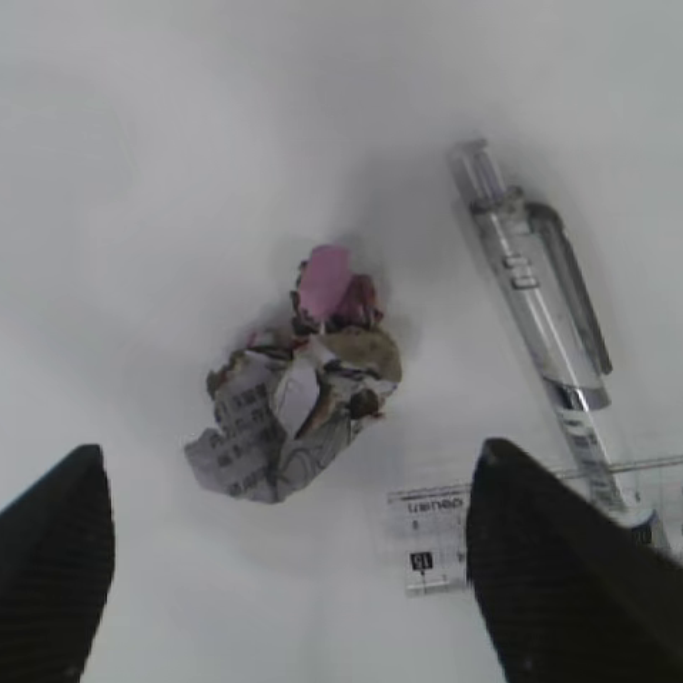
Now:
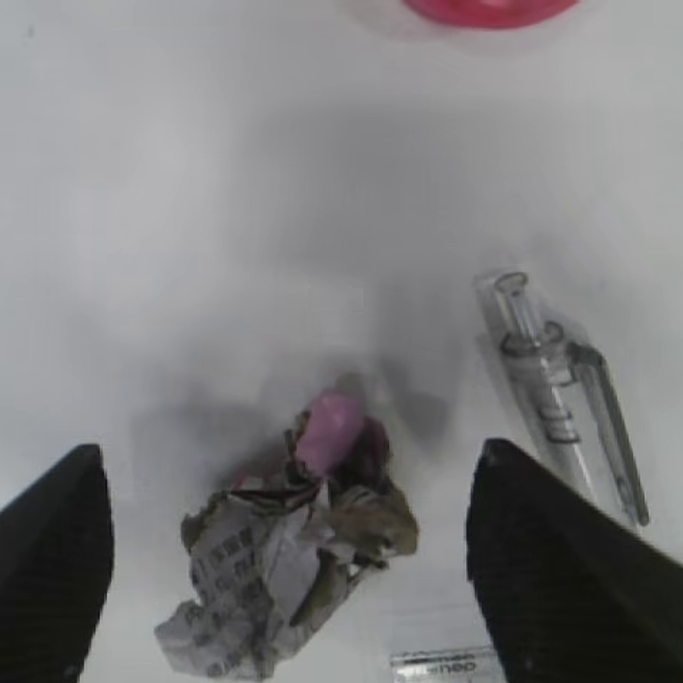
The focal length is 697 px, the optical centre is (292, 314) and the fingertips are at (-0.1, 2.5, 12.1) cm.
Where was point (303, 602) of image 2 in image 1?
[306, 420]
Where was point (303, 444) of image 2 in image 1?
[302, 290]
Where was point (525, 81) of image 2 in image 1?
out of view
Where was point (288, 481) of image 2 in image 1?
[294, 332]
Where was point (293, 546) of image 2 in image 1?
[298, 382]
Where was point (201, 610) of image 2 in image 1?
[223, 440]
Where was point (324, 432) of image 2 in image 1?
[319, 278]
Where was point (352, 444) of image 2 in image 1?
[345, 289]
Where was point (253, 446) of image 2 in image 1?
[265, 313]
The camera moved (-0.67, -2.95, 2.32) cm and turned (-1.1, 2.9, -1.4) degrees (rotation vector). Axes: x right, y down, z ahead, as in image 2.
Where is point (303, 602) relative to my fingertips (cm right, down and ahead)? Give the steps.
Same point in image 1: (306, 420)
Lens distortion: small
With the camera's turn undone = (306, 420) rotated by (1.1, -2.9, 1.4) degrees = (268, 406)
Shift in y = 406 - 602 = -196 px
Pixels from centre = 406 - 314 = 92 px
Depth = (focal length * move down - pixels from centre * move ahead) / shift = (697 * (-2.95) - 92 * 2.32) / (-196) = (-2056.15 - 213.44) / (-196) = -2269.59 / (-196) = 11.6 cm
Right of the camera = (x - centre x) * depth / focal length = (303 - 292) * 11.6 / 697 = 0.2 cm
Down from the camera = (y - centre y) * depth / focal length = (602 - 314) * 11.6 / 697 = 4.8 cm
Offset = (right, down, depth) - fingertips = (0.2, 4.8, 11.6) - (-0.1, 2.5, 12.1) = (0.3, 2.3, -0.5) cm
Between the fingers? no
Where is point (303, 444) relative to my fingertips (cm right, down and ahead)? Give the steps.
Same point in image 1: (302, 290)
Lens distortion: small
With the camera's turn undone = (302, 290) rotated by (1.1, -2.9, 1.4) degrees = (267, 276)
Shift in y = 276 - 444 = -168 px
Pixels from centre = 276 - 314 = -38 px
Depth = (focal length * move down - pixels from centre * move ahead) / shift = (697 * (-2.95) - (-38) * 2.32) / (-168) = (-2056.15 - (-88.16)) / (-168) = -1967.99 / (-168) = 11.7 cm
Right of the camera = (x - centre x) * depth / focal length = (303 - 292) * 11.7 / 697 = 0.2 cm
Down from the camera = (y - centre y) * depth / focal length = (444 - 314) * 11.7 / 697 = 2.2 cm
Offset = (right, down, depth) - fingertips = (0.2, 2.2, 11.7) - (-0.1, 2.5, 12.1) = (0.3, -0.3, -0.4) cm
Between the fingers? yes
